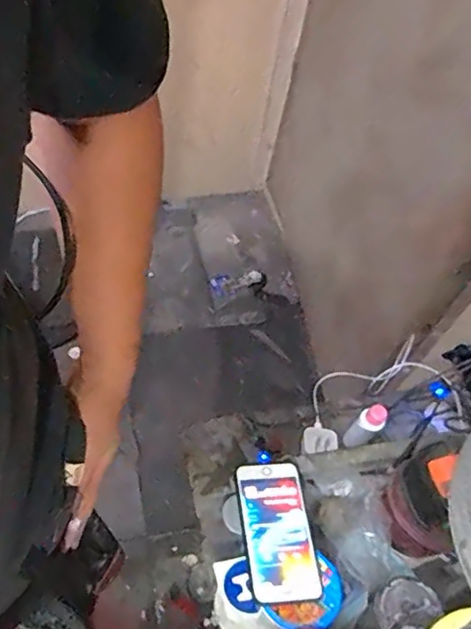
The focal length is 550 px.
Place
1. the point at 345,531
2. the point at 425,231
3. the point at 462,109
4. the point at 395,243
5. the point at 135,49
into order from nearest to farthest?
the point at 135,49 → the point at 345,531 → the point at 462,109 → the point at 425,231 → the point at 395,243

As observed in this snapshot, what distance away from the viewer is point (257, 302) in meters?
1.78

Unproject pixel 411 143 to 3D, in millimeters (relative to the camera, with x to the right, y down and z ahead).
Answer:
(312, -303, 1083)

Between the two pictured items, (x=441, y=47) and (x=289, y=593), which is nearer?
(x=289, y=593)

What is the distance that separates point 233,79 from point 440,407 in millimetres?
1268

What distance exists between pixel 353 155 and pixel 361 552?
96.5cm

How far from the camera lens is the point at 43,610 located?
103.1 centimetres

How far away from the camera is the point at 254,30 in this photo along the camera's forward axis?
161.6 cm

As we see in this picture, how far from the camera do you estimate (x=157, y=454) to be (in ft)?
4.44

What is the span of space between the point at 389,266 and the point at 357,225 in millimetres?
275

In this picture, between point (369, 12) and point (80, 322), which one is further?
point (369, 12)

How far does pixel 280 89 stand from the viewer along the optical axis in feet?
5.61

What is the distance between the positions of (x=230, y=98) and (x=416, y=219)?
3.148ft

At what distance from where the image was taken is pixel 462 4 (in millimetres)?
967

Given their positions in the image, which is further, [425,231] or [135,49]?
[425,231]

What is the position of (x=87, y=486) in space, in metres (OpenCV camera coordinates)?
(-0.130, 0.151, 0.463)

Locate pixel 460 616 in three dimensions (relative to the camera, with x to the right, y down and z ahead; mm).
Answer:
(190, 258, 476)

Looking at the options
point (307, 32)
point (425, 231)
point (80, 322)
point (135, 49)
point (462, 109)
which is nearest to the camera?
point (135, 49)

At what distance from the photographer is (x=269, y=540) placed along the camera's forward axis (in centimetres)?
62.6

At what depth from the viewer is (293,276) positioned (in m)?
1.77

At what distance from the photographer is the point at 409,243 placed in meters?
1.07

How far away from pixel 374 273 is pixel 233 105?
2.891 feet

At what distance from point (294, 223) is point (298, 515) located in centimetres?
123.9
